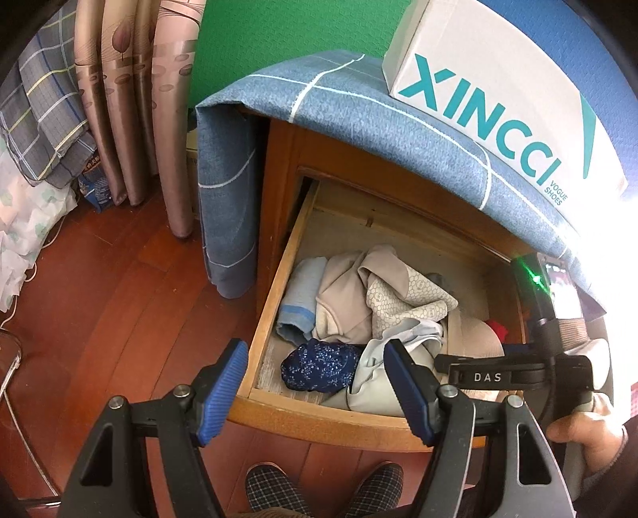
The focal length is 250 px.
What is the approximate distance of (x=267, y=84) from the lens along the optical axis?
0.10 metres

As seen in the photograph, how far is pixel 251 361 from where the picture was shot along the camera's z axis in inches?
7.07

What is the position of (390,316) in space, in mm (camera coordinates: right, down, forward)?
(68, 39, 212)

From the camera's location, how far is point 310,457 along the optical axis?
1.295ft

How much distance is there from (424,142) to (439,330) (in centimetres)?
17.4

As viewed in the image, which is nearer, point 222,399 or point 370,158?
point 222,399

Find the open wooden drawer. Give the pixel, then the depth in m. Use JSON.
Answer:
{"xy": [319, 422], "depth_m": 0.115}

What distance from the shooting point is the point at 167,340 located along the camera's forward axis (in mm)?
448

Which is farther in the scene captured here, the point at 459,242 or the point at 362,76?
the point at 459,242

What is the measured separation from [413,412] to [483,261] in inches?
16.15

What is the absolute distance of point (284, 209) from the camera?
24.6 centimetres

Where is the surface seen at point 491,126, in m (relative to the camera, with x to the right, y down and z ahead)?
(0.137, -0.115, 0.128)

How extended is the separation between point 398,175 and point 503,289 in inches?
12.21

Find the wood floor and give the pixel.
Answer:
(100, 299)

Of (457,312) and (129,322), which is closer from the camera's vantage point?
(457,312)

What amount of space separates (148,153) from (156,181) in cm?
13.6

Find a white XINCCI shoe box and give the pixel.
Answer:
(499, 92)

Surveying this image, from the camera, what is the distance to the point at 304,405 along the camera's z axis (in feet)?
0.56

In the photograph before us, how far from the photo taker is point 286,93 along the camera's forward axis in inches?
3.76

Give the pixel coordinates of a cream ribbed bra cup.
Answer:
(475,339)

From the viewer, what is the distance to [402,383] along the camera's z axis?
0.09m

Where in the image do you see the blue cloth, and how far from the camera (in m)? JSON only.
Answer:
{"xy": [359, 104], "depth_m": 0.099}
